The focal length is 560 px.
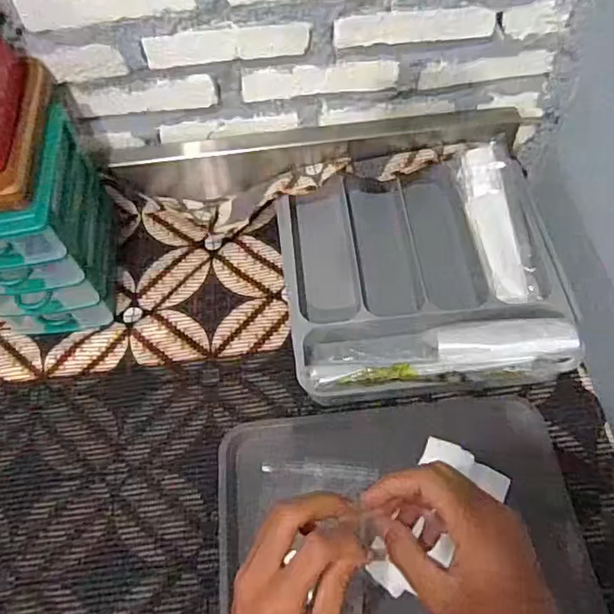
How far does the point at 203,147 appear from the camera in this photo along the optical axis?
0.78 metres

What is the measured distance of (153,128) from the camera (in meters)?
0.74

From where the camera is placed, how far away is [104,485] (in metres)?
0.63

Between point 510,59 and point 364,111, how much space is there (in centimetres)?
19.3

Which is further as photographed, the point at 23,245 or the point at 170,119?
the point at 170,119

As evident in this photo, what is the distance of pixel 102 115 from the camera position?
0.72 meters

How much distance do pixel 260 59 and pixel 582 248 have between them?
50.0 cm

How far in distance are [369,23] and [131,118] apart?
32.2cm

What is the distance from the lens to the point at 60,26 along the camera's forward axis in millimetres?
614

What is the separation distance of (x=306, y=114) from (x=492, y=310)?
0.36 meters

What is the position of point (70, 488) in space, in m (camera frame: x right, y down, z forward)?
(-0.264, 0.203, 0.625)

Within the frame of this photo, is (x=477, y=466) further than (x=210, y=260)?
No

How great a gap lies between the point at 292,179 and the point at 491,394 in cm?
38.1

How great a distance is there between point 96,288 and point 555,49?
0.64 m

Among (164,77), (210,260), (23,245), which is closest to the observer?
(23,245)

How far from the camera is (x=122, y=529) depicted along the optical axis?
1.959 feet

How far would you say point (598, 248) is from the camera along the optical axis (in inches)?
29.28

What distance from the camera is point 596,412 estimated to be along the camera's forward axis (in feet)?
2.08

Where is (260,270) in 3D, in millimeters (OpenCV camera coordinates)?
(-63, -50, 759)

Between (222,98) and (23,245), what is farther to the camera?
(222,98)

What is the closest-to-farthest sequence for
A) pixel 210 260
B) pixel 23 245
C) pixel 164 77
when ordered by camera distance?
pixel 23 245 < pixel 164 77 < pixel 210 260

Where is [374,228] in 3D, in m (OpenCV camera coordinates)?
(0.093, -0.108, 0.772)

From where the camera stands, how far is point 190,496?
2.016 ft
